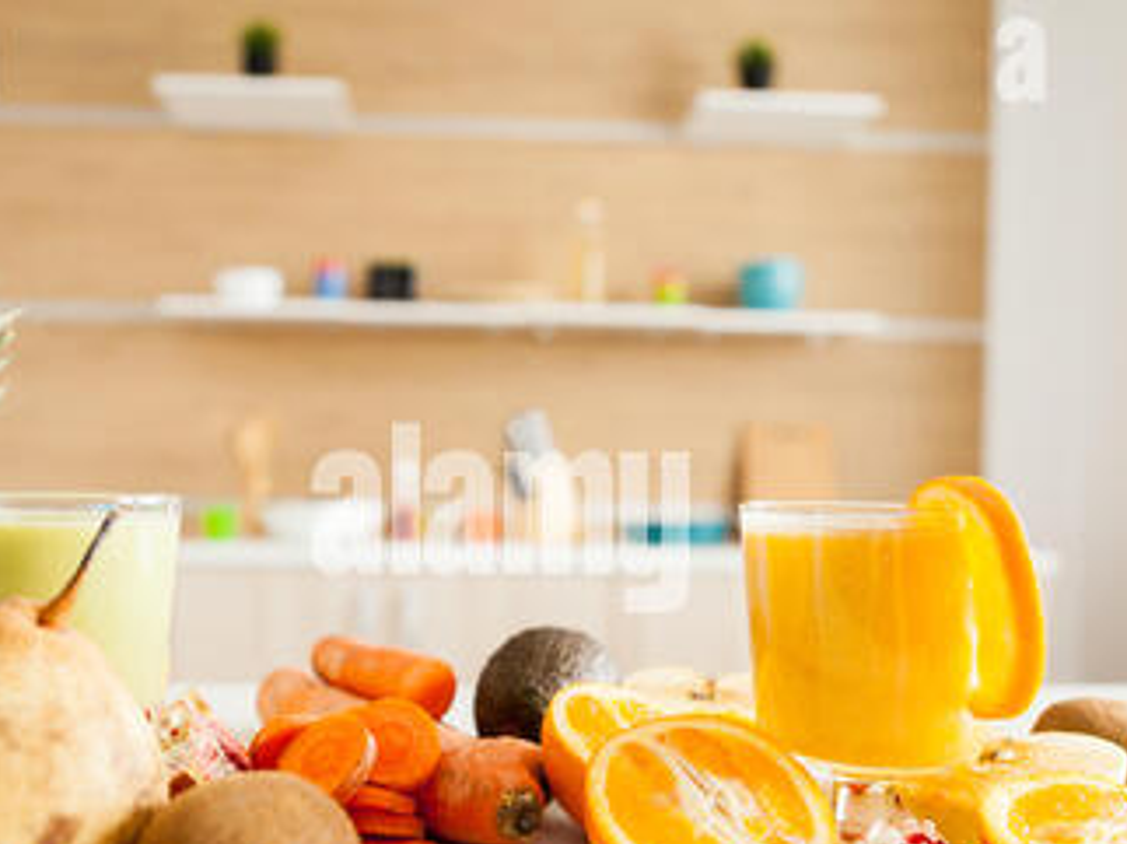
distance between the sliced carrot at (386, 674) and point (1125, 831) (inches):
11
depth of the glass of orange juice at (862, 632) (inches):
21
depth to the glass of green smoothie at (47, 558) (inches):
21
distance the glass of green smoothie at (47, 558) to the glass of orange juice at (862, 632) (inches):
11
depth of the sliced carrot at (386, 674) (inches):
25
point (621, 758) z distance from camera (inches):
19
point (691, 796) distance from viewpoint (inches):
19
point (775, 663) range from camera (inches):
22
